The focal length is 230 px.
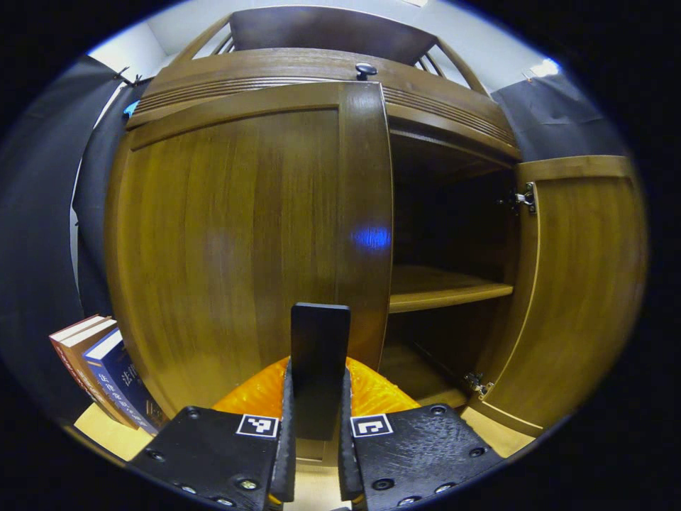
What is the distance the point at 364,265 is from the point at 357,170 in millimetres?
68

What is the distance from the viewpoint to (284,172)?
13.7cm

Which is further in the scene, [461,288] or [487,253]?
[487,253]

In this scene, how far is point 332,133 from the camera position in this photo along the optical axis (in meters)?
0.134

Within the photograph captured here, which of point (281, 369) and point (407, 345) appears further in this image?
point (407, 345)

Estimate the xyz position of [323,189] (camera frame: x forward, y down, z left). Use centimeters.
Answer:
(13.8, -4.7, 1.0)

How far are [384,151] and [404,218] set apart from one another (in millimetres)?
499

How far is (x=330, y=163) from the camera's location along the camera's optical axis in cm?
13.6

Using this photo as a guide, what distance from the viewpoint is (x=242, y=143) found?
0.436 ft

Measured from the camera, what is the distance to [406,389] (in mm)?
384

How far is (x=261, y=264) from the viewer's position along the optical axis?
144mm

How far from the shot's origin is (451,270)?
0.424 metres

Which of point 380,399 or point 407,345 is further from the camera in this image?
point 407,345

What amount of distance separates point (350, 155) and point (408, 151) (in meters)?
0.197

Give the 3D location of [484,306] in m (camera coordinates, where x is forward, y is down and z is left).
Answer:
(0.340, 0.101, -0.261)

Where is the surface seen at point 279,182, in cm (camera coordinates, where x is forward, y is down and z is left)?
(13.7, -5.5, 3.9)

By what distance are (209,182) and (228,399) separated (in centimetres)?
15.5

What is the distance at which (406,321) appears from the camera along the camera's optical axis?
0.608m

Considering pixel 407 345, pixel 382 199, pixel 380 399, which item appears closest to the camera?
pixel 380 399

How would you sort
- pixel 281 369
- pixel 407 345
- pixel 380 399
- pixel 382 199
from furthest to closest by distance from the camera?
pixel 407 345, pixel 382 199, pixel 281 369, pixel 380 399

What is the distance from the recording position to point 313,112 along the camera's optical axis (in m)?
0.131

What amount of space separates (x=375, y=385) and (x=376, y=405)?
0.058 feet

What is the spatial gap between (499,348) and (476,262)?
0.183 m
